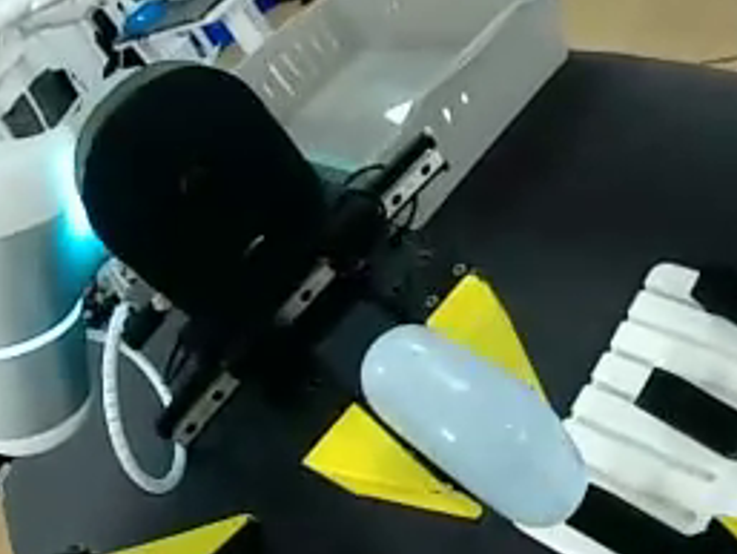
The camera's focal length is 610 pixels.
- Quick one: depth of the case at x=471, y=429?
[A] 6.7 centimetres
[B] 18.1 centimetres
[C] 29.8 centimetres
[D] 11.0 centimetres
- [D]
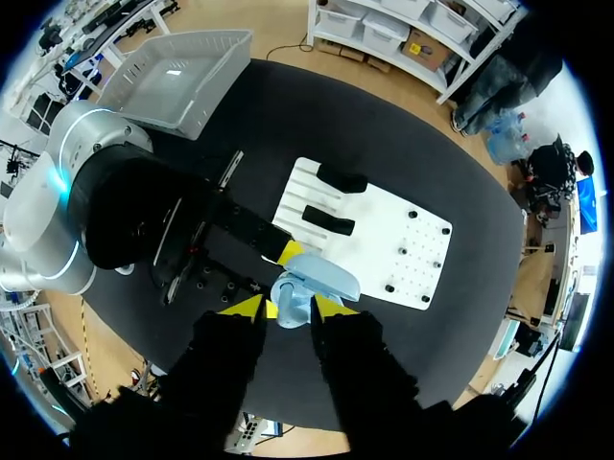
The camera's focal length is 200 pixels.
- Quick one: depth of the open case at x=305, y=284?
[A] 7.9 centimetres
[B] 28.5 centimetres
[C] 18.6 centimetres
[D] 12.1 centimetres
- [D]
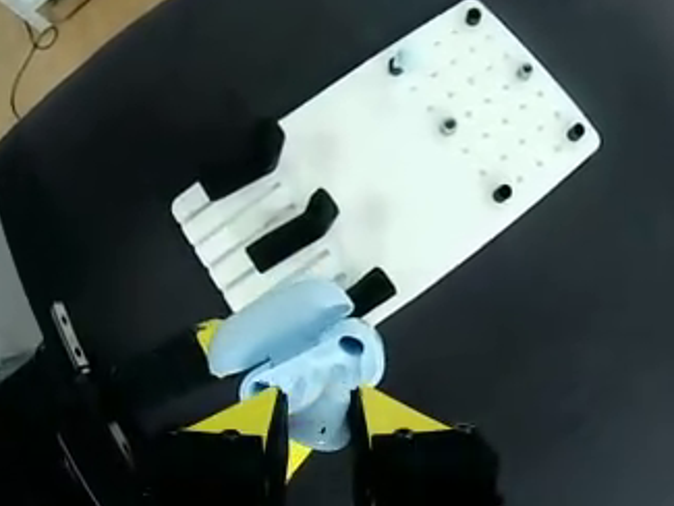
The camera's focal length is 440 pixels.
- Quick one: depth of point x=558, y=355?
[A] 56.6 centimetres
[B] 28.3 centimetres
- [B]
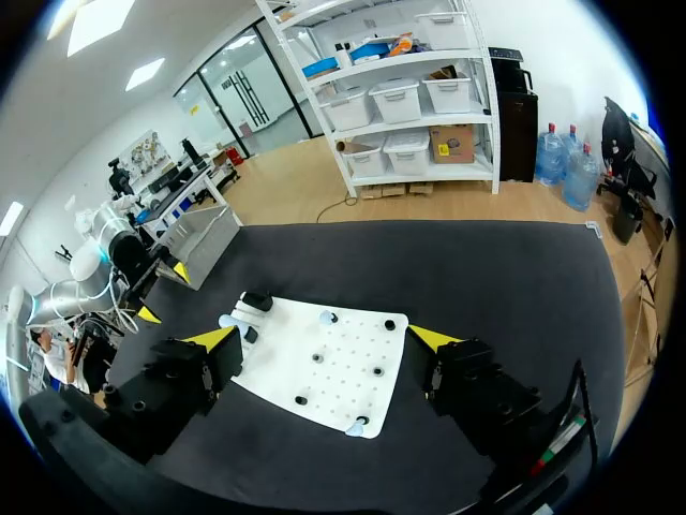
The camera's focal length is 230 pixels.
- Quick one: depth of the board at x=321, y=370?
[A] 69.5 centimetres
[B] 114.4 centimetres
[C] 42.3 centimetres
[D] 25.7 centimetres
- [D]
